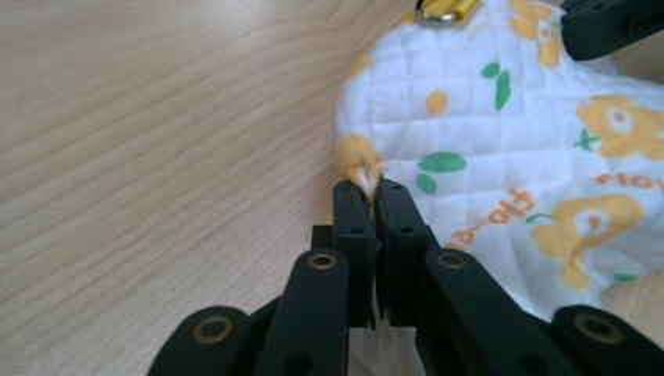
<question>Is pixel (x=436, y=317) nearer the camera than pixel (x=83, y=137) is? Return a boolean.</question>
<answer>True</answer>
<question>In this picture, how far from the camera is pixel (x=2, y=216)? No need to be exact. Reply in plain English.</question>
<answer>Maybe 116 millimeters.</answer>
<question>Does pixel (x=437, y=271) appear closer to the camera than pixel (x=613, y=126) in this picture? Return a boolean.</question>
<answer>True</answer>
<question>Depth comparison between pixel (x=365, y=36) and pixel (x=440, y=224): which is farther? Reply in plain English.</question>
<answer>Pixel (x=365, y=36), I'd say.</answer>
<question>Please determine how far apart pixel (x=440, y=224) and pixel (x=437, y=271) are. No need to be exact. Reply in plain English.</question>
<answer>Looks like 33 millimeters.</answer>
